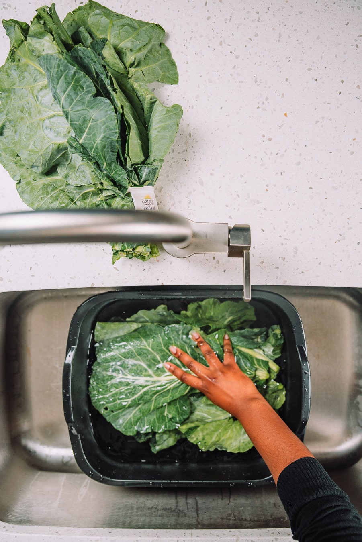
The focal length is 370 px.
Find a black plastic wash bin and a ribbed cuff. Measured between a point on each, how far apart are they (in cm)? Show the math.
Black plastic wash bin: at (184, 455), depth ≈ 79.5 cm
Ribbed cuff: at (304, 485), depth ≈ 53.9 cm
Offset in the image plane ≈ 18.9 cm
Depth offset = 79.5 − 53.9 = 25.6 cm
Distance = √(offset in the image plane² + depth offset²) = √(18.9² + 25.6²) = 31.8 cm
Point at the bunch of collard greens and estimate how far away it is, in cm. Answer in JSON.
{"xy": [164, 394], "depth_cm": 77.3}
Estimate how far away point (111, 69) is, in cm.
57.8
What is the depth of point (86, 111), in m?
0.56
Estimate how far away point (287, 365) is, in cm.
79.7
